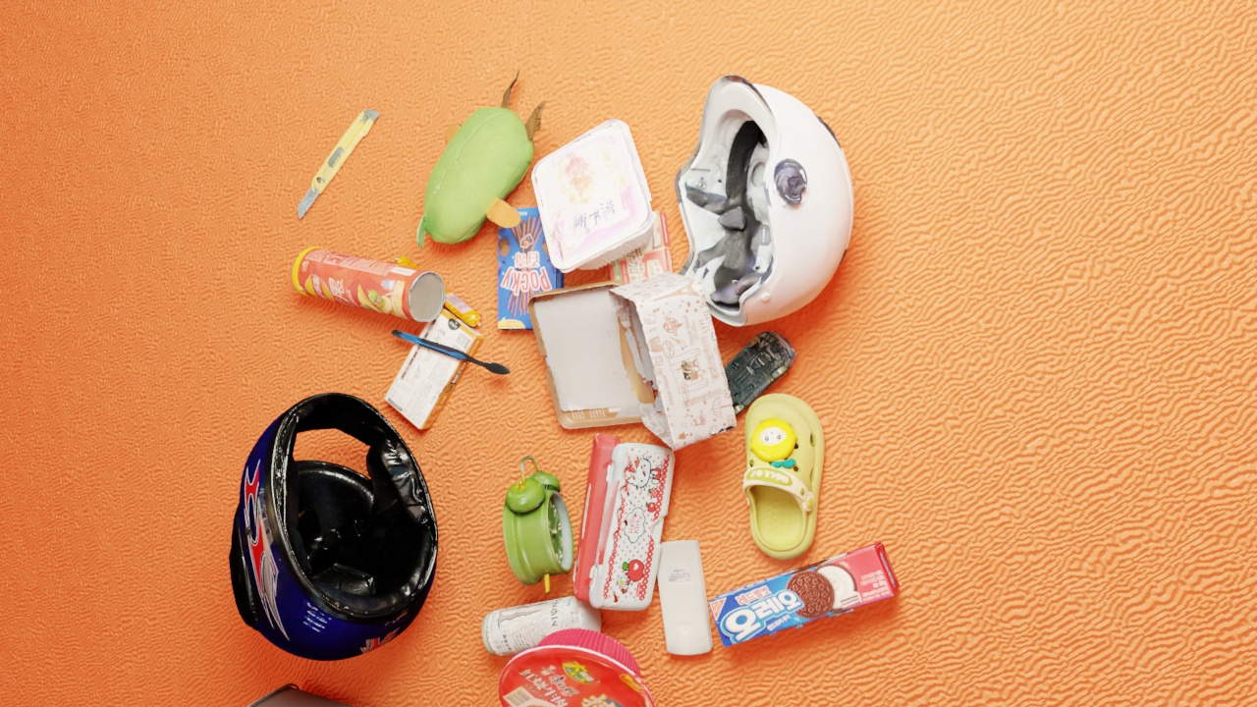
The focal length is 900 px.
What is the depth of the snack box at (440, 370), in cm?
121.3
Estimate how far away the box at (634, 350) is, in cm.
104.9
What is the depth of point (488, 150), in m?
1.101
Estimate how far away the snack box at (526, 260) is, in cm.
115.8
